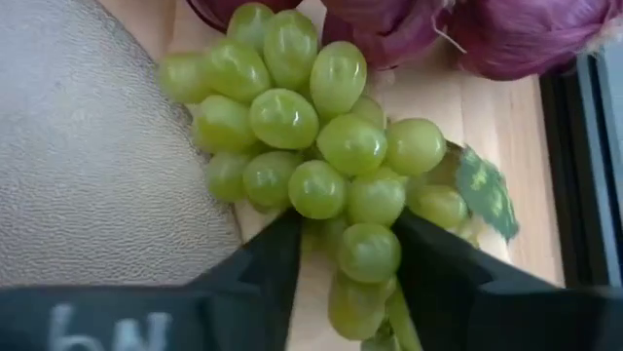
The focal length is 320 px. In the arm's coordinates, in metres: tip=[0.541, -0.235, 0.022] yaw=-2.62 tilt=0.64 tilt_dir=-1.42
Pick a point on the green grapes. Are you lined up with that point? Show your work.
Green grapes: at (322, 146)
Going straight down, the gripper lands at: (341, 228)
Gap right in the image ≈ -0.013 m
Gap up in the image ≈ 0.022 m
Image right, in the arm's axes = (cos(yaw), sin(yaw)) = (cos(-2.62), sin(-2.62)) = (-0.867, -0.498)
Image up, in the arm's axes = (-sin(yaw), cos(yaw)) = (0.498, -0.867)
Move = gap right * image right + gap up * image up = -0.013 * (-0.867, -0.498) + 0.022 * (0.498, -0.867) = (0.022, -0.013) m
Target = tip + move = (0.541, -0.235) + (0.022, -0.013) = (0.563, -0.248) m
Distance to move = sqrt(0.022^2 + (-0.013)^2) = 0.026 m
Lined up (within 0.02 m)? 0.026 >= 0.02, so no
